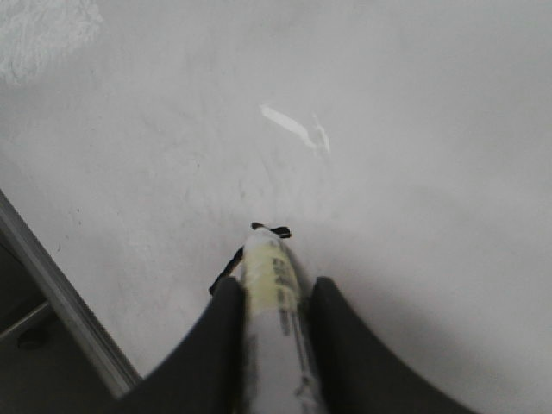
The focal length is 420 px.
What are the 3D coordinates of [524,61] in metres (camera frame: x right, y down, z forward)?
(0.073, -0.041, 0.127)

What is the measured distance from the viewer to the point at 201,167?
19.9 cm

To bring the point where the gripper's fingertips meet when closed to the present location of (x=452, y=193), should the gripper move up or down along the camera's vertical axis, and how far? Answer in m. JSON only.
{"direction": "up", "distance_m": 0.033}

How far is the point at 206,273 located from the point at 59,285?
0.12m

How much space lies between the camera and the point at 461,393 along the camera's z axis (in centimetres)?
13.6

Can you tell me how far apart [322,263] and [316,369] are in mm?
91

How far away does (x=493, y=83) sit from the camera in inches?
5.18

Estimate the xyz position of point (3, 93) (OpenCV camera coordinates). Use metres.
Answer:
(-0.199, -0.075, 0.308)

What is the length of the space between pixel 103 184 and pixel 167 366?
0.616ft

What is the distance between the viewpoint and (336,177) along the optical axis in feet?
0.53

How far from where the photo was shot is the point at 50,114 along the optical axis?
27.2 centimetres

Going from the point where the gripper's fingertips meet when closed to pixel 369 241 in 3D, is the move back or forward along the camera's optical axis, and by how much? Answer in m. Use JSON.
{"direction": "forward", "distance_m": 0.036}

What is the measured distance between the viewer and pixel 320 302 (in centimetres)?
9.9

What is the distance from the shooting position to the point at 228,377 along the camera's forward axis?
0.232 feet

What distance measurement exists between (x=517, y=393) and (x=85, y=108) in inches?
9.80

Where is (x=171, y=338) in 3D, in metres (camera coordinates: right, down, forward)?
(-0.053, 0.069, 0.209)

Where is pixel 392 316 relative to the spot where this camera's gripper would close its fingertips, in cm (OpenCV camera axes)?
(3.9, 1.0, 3.1)

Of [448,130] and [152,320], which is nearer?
[448,130]

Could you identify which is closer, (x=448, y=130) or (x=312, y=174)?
(x=448, y=130)

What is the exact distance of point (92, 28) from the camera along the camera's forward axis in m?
0.25

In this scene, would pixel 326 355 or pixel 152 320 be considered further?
pixel 152 320

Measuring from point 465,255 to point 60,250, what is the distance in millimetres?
234

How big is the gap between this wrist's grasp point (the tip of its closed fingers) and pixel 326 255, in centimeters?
5.0

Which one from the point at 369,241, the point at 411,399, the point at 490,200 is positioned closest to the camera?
the point at 411,399

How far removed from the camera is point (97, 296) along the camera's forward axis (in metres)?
0.24

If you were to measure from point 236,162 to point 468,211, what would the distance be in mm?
97

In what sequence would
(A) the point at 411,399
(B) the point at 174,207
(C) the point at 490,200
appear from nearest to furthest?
(A) the point at 411,399 → (C) the point at 490,200 → (B) the point at 174,207
